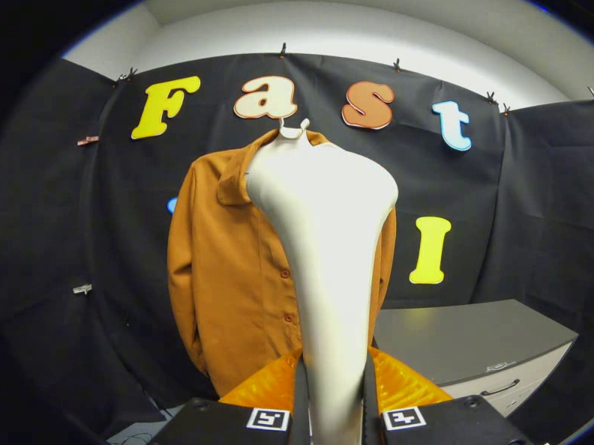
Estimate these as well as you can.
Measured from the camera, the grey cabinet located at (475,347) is 32.1cm away.
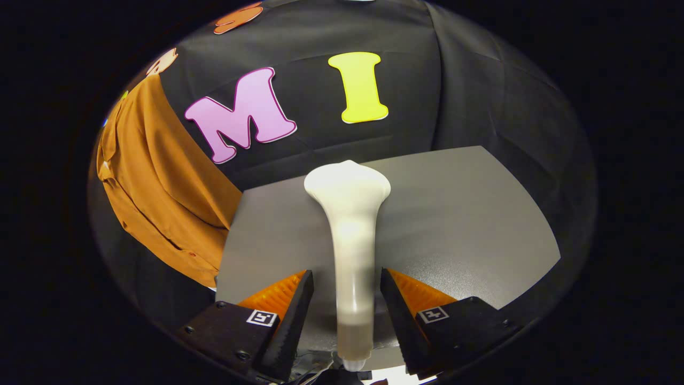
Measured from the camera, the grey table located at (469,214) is 18.9cm away.
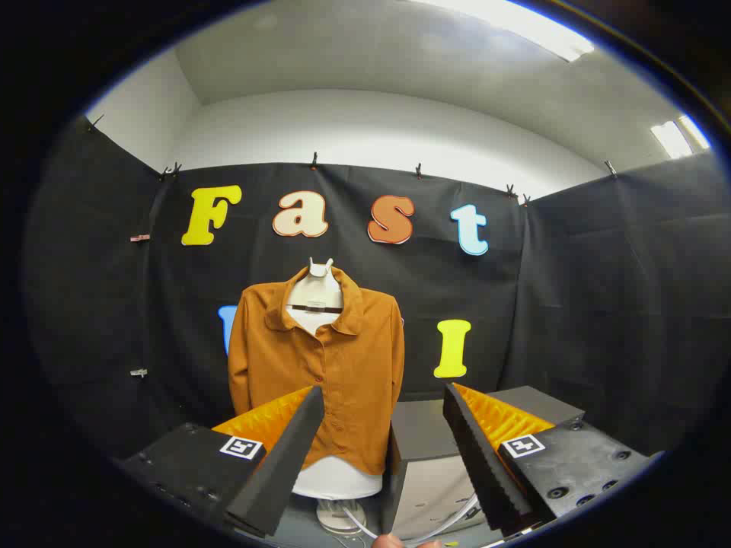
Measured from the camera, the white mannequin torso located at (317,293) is 59.4cm away.
